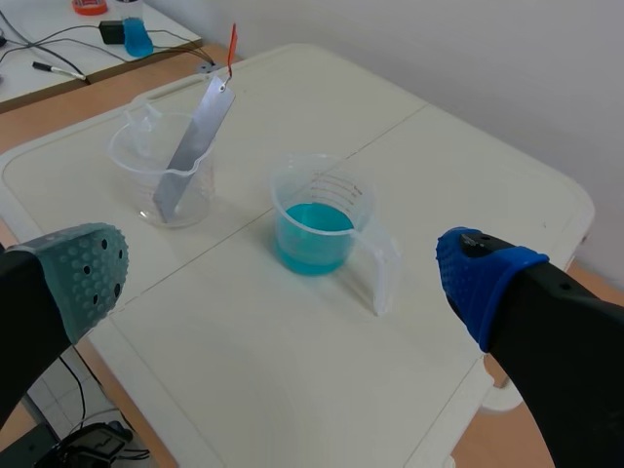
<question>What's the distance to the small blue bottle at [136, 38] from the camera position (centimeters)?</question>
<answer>It's about 96.3 cm away.</answer>
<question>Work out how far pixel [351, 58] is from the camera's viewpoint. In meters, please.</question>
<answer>The camera is 0.806 m from pixel [351, 58].</answer>
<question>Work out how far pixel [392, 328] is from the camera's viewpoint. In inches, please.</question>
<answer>Maybe 13.9 in.</answer>
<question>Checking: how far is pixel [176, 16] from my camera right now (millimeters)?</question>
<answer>Looks like 1127 mm.</answer>
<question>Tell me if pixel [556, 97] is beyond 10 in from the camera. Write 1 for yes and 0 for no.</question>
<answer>1</answer>
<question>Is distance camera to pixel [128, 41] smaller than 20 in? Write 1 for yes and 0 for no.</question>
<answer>0</answer>
